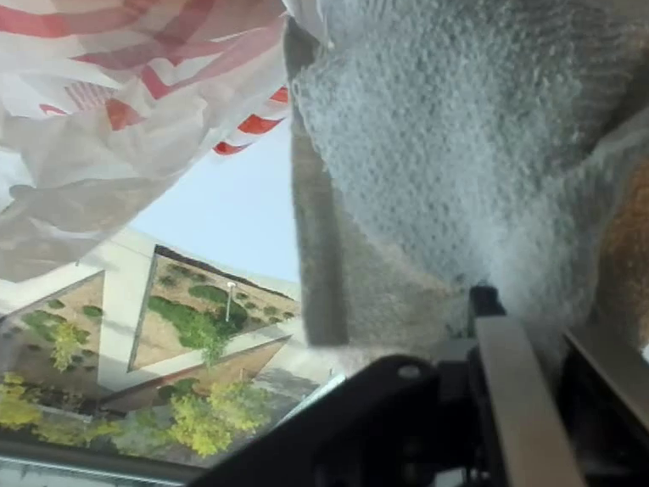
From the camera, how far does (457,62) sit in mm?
144

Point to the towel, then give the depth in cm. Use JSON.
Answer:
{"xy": [465, 120], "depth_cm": 14.4}

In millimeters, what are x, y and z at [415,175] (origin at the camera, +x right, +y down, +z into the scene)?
(23, -17, 157)

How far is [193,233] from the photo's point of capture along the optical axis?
2.835 feet

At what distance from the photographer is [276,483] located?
89 mm

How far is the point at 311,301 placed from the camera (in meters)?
0.182

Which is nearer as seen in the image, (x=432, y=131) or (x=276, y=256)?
(x=432, y=131)

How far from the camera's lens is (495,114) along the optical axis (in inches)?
5.45

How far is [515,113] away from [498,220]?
0.024m

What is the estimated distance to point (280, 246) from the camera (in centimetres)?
88.2

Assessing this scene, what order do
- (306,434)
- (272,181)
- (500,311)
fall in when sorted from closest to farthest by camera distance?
1. (306,434)
2. (500,311)
3. (272,181)

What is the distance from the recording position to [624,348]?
117mm

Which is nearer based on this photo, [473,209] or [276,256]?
[473,209]

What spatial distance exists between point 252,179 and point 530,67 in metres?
0.650

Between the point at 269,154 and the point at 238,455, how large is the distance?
0.651 meters

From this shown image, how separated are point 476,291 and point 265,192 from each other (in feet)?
2.126

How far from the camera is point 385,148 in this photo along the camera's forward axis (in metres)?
0.160

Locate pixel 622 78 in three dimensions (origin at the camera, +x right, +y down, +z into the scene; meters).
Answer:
(0.064, -0.035, 0.127)
